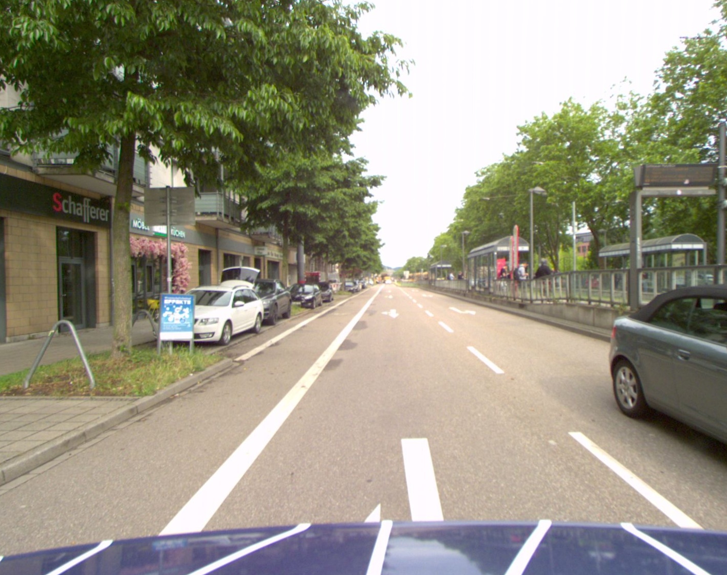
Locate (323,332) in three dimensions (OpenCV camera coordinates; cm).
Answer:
(-124, 146, 1533)

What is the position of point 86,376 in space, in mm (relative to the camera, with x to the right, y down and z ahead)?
(-4397, 1425, 7744)

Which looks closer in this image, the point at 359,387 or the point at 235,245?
the point at 359,387

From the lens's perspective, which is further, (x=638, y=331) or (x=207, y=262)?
(x=207, y=262)

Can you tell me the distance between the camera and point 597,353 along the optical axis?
372 inches

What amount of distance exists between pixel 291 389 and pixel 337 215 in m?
16.5

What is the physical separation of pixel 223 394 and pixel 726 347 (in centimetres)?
653

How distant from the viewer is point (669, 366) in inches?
156

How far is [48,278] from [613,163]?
160ft

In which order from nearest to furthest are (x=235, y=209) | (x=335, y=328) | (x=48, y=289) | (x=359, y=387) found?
(x=359, y=387), (x=48, y=289), (x=335, y=328), (x=235, y=209)

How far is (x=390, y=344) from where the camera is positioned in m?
12.1

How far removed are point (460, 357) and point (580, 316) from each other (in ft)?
16.0

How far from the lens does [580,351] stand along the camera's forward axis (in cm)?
995

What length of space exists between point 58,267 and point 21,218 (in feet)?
7.12

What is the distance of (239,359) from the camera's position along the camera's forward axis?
1077 cm

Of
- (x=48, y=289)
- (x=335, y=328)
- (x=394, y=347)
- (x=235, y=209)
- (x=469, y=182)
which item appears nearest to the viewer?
(x=394, y=347)

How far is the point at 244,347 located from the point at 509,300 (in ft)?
41.2

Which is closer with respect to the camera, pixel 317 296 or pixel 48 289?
pixel 48 289

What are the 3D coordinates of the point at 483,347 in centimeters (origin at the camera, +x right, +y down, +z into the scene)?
(287, 141, 1092)

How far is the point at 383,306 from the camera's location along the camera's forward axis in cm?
2784

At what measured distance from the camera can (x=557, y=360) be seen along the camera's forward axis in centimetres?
888

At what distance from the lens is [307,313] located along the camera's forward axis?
23796mm

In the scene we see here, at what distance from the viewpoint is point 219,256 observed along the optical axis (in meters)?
24.8
